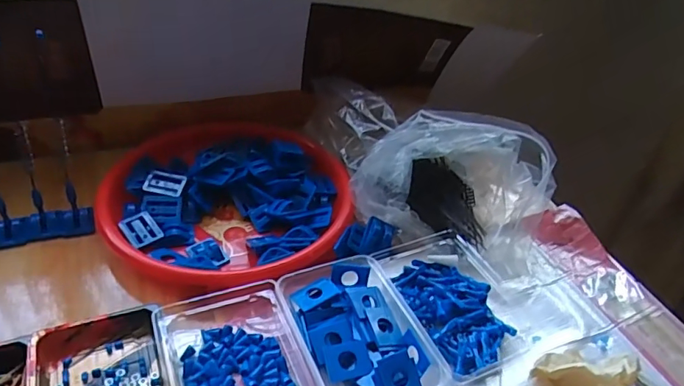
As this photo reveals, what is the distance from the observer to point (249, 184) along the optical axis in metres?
0.64

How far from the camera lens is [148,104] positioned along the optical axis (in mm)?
746

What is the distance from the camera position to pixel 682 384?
1.614 feet

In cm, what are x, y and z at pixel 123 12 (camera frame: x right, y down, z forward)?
(-28.6, -23.6, 66.1)

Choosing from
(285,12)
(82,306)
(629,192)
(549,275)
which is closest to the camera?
(82,306)

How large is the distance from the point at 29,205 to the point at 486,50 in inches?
31.72

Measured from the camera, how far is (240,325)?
0.51m

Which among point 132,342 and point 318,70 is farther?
point 318,70

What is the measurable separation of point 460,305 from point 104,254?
401mm

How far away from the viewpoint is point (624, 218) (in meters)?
1.51

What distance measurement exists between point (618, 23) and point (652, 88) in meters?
0.18

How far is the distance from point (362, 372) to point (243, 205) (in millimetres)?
273

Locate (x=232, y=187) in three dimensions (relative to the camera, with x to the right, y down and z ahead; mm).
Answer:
(-138, -7, 636)

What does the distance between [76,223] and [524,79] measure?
50.79 inches

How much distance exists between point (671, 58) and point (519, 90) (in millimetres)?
393

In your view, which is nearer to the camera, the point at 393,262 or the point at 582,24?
the point at 393,262

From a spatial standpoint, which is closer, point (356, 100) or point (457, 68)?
point (356, 100)

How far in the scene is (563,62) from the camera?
1.41 m

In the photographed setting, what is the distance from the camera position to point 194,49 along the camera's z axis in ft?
2.42

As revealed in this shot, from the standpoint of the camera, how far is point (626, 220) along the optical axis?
1.50m

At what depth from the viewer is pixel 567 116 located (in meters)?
1.47

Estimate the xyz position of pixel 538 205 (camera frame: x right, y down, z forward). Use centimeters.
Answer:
(24.8, 1.6, 63.8)

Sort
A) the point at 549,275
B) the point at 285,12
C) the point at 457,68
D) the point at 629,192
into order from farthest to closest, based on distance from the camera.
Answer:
the point at 629,192, the point at 457,68, the point at 285,12, the point at 549,275
